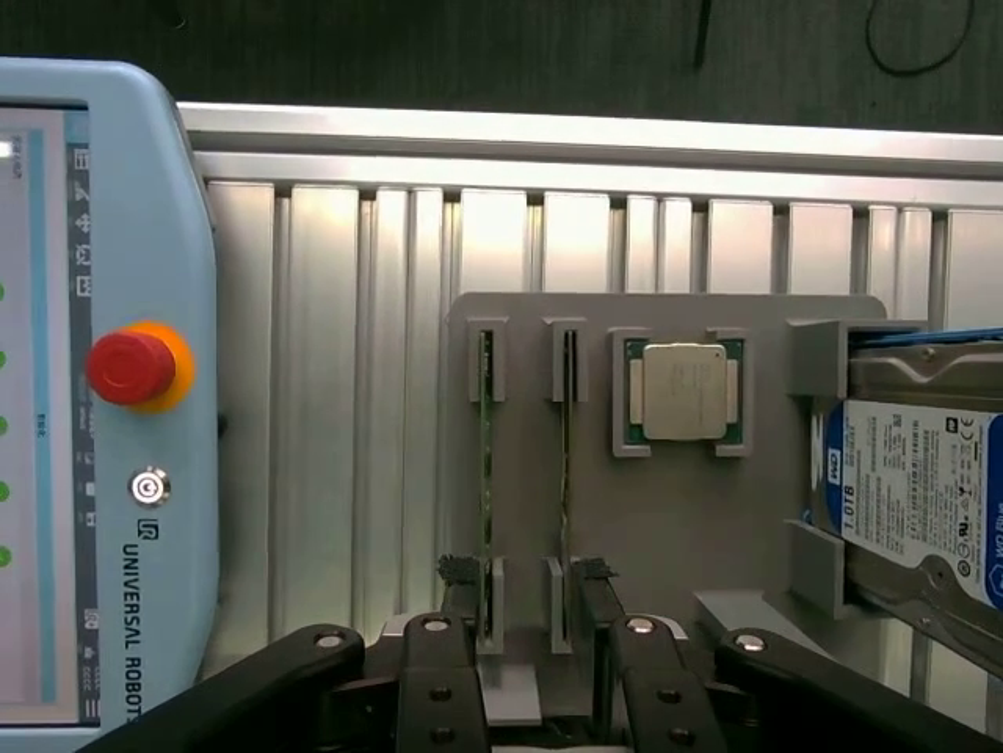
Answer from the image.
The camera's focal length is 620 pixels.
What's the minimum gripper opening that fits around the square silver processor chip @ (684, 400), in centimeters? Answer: It's about 3.8 centimeters across.
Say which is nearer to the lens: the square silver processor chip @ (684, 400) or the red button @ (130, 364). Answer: The red button is closer to the camera.
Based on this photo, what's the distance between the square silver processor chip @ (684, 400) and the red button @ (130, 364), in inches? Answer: Estimated: 8.9 inches.
